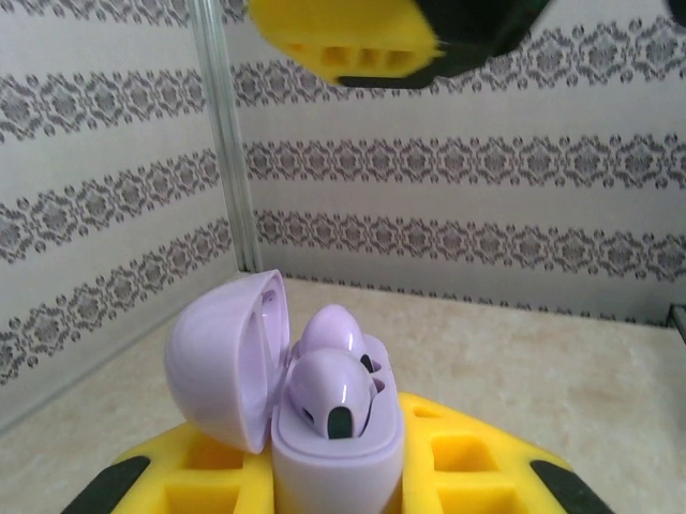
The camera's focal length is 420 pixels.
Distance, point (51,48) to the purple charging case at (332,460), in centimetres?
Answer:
64.5
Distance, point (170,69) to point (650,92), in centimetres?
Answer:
68.2
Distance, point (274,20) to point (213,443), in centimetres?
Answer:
12.9
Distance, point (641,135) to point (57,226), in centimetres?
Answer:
76.0
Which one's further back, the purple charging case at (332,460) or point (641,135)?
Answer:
point (641,135)
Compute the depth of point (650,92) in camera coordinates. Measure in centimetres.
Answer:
51.1
